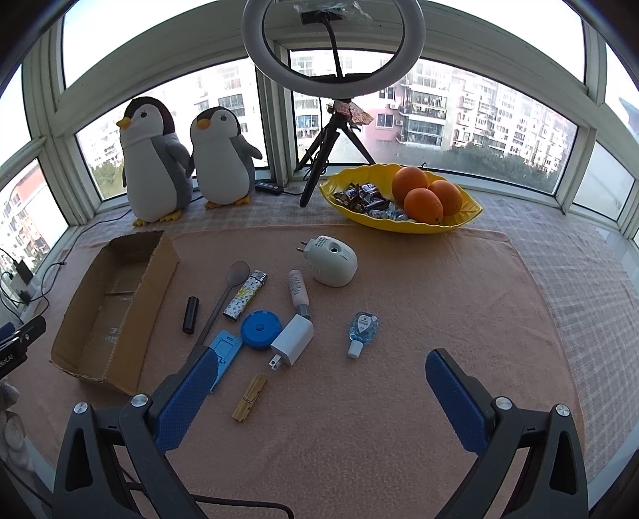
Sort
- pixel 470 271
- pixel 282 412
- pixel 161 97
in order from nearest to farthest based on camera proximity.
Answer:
pixel 282 412, pixel 470 271, pixel 161 97

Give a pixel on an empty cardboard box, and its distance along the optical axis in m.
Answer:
(160, 276), 0.317 m

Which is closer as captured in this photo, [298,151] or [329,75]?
[329,75]

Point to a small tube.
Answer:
(298, 292)

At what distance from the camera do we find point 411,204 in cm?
38.3

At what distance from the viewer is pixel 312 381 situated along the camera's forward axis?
0.249 meters

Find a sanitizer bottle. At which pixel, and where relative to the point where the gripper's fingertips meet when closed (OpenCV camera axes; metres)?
(362, 328), offset (0.045, 0.021, 0.142)

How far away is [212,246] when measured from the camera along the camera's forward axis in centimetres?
40.2

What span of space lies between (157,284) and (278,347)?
218mm

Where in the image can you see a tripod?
[334, 52]

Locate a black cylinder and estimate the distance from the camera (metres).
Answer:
[191,314], 0.294 metres

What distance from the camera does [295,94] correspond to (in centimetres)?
40.9

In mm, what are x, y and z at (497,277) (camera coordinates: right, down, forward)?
(292, 0, 332)

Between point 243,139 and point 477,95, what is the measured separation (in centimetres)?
54.6

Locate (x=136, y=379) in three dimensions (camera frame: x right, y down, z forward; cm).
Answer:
(-23.8, 13.2, 23.2)

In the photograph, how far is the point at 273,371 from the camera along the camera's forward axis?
257 mm

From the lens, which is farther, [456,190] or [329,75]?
[456,190]

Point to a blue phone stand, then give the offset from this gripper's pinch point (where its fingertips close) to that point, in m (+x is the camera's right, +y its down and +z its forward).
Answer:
(225,351), offset (-0.114, 0.052, 0.139)

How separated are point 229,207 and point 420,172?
1.293 ft

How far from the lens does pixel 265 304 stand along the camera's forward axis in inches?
12.52

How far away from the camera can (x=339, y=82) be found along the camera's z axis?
0.297 meters

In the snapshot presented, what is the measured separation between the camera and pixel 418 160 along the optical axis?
0.522m

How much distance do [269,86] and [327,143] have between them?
0.543 ft
